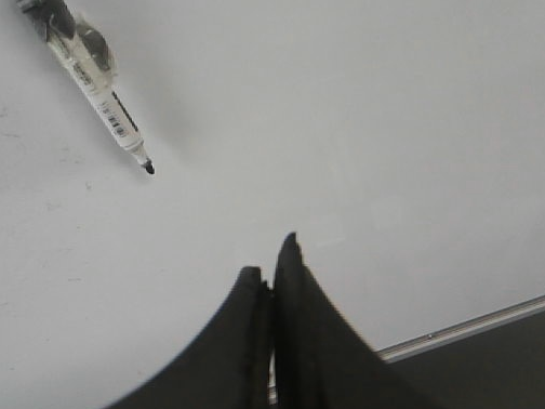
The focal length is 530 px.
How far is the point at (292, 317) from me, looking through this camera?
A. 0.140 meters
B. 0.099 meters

B.

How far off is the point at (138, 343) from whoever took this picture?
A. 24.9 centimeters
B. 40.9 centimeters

B.

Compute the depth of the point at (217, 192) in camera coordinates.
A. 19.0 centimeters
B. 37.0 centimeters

B.

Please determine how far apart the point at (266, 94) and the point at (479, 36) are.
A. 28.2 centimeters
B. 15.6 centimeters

B.

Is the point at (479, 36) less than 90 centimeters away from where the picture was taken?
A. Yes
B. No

A.

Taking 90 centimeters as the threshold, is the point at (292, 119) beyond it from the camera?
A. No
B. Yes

A.

